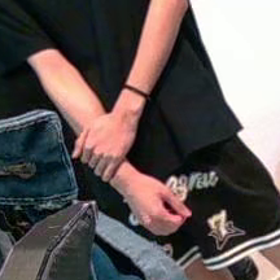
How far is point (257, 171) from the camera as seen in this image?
0.951 meters

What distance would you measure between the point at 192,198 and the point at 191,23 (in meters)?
0.331

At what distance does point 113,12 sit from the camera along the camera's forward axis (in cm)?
94.6

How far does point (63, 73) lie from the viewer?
38.18 inches

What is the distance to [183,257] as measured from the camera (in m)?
1.008

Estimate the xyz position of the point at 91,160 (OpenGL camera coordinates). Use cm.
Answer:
(-7.7, -3.2, -86.3)

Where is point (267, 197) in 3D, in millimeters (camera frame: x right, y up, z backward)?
(229, -104, -929)

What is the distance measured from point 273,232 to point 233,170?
13.1cm

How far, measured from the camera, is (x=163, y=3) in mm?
929

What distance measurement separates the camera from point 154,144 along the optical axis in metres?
0.966

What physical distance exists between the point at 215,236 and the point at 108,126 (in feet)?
0.929

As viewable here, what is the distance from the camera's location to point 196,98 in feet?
3.135

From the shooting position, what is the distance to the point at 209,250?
95.8cm

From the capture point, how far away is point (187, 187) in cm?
95.9

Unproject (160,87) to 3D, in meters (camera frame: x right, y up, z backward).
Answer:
(0.037, 0.095, -0.959)
